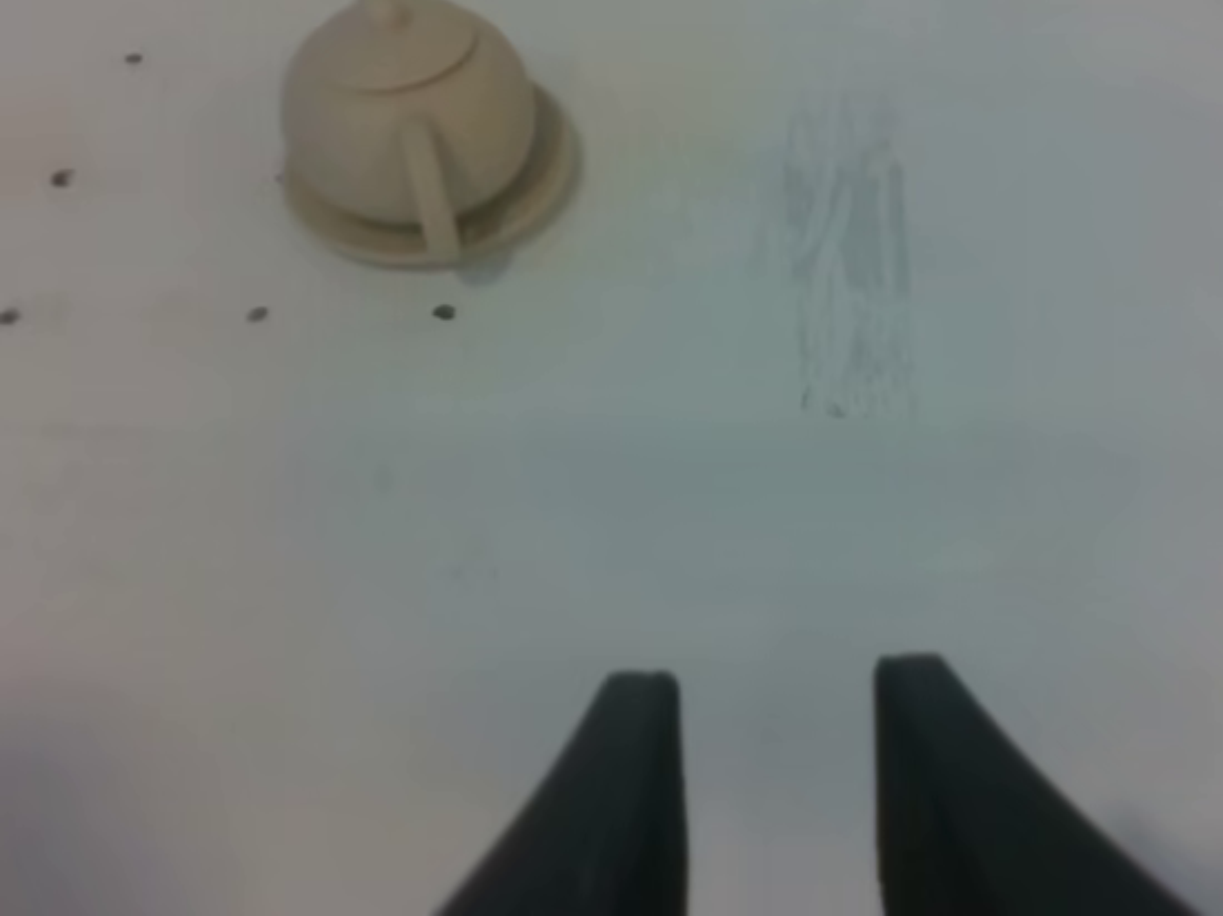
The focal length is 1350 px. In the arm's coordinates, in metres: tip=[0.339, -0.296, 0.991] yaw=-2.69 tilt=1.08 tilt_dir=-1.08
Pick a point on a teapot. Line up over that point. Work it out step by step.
Teapot: pixel (405, 114)
Going straight down, the gripper lands: below the image
Error right in the image ≈ -0.106 m
Error up in the image ≈ 0.301 m
Image right, in the arm's axes = (cos(yaw), sin(yaw)) = (cos(-2.69), sin(-2.69)) = (-0.900, -0.436)
Image up, in the arm's axes = (-sin(yaw), cos(yaw)) = (0.436, -0.900)
Move = error right × image right + error up × image up = -0.106 × (-0.900, -0.436) + 0.301 × (0.436, -0.900) = (0.227, -0.225) m
Target = tip + move = (0.339, -0.296) + (0.227, -0.225) = (0.566, -0.521) m
Length of the move = √(0.227² + (-0.225)²) = 0.320 m
Lined up before the move (within 0.02 m)? 0.320 ≥ 0.02, so no
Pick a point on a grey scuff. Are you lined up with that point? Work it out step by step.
Grey scuff: pixel (846, 274)
Going straight down, the gripper lands: below the image
Error right in the image ≈ 0.038 m
Error up in the image ≈ 0.282 m
Image right, in the arm's axes = (cos(yaw), sin(yaw)) = (cos(-2.69), sin(-2.69)) = (-0.900, -0.436)
Image up, in the arm's axes = (-sin(yaw), cos(yaw)) = (0.436, -0.900)
Move = error right × image right + error up × image up = 0.038 × (-0.900, -0.436) + 0.282 × (0.436, -0.900) = (0.089, -0.270) m
Target = tip + move = (0.339, -0.296) + (0.089, -0.270) = (0.428, -0.566) m
Length of the move = √(0.089² + (-0.270)²) = 0.284 m
Lined up (within 0.02 m)? 0.284 ≥ 0.02, so no
